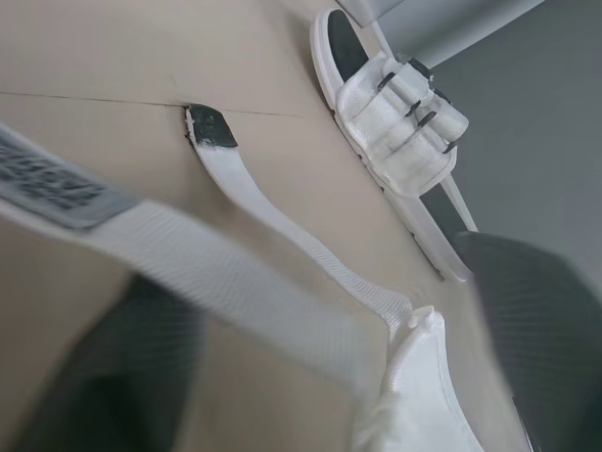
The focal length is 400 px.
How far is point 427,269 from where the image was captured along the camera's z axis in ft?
1.09

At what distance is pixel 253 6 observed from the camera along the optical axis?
0.917ft

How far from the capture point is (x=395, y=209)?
0.33m

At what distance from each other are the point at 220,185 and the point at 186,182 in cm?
1.1

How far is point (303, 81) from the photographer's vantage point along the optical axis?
11.53 inches

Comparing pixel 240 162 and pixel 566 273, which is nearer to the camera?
pixel 566 273

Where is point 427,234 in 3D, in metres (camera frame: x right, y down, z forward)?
(0.106, 0.007, 0.335)

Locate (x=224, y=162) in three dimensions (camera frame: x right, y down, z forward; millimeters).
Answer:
(-27, -22, 142)

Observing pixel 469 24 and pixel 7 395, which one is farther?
pixel 469 24

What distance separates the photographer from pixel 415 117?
0.988 feet

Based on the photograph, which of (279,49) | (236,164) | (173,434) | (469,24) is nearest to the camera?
(173,434)

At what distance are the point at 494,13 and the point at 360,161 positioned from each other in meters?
0.75

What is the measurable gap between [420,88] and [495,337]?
26.5 cm

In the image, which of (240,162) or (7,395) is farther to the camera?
(240,162)

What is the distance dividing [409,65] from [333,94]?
7.4 centimetres

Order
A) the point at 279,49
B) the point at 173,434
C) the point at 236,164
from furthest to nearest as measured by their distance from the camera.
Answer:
1. the point at 279,49
2. the point at 236,164
3. the point at 173,434

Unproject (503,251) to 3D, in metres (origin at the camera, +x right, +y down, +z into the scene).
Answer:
(0.043, 0.005, 0.085)

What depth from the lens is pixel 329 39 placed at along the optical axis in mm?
288

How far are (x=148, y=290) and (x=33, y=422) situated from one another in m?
0.02

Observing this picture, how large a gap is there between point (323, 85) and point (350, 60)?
1.33 inches

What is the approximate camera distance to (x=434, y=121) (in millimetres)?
302

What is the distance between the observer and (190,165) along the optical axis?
0.13 metres

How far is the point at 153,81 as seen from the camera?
5.77 inches
